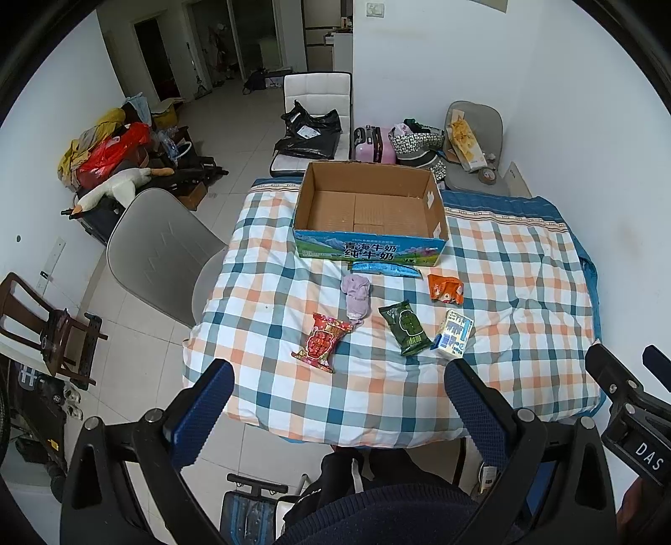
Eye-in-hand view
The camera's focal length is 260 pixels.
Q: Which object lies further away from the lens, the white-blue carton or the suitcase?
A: When the white-blue carton and the suitcase are compared by camera distance, the farther is the suitcase.
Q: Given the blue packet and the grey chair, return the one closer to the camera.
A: Depth-wise, of the blue packet and the grey chair, the nearer is the blue packet.
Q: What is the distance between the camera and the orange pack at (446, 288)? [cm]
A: The distance between the lens and the orange pack at (446, 288) is 53.7 centimetres.
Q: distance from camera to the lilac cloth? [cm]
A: The z-distance from the camera to the lilac cloth is 51.4 centimetres.
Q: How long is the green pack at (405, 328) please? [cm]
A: Measured along its longest side, the green pack at (405, 328) is about 11.0 centimetres.
